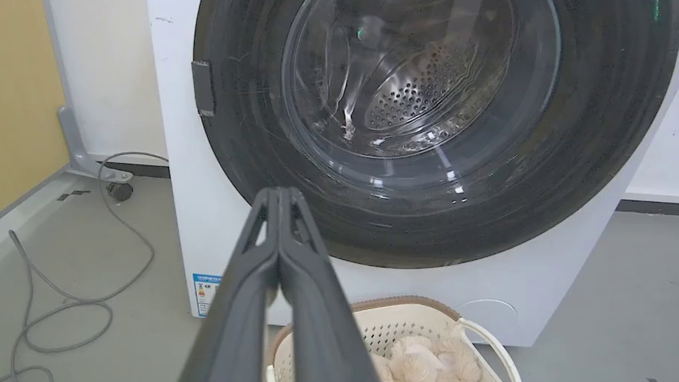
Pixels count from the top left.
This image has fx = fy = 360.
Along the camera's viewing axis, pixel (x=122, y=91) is 963 millimetres out.
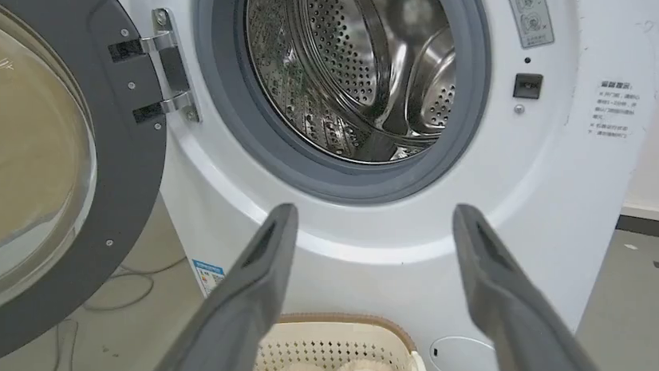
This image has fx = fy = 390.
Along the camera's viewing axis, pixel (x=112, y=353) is 742 millimetres out.
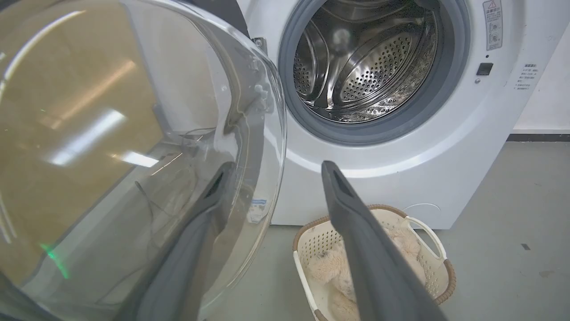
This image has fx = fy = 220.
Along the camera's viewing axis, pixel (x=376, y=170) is 522 millimetres out.
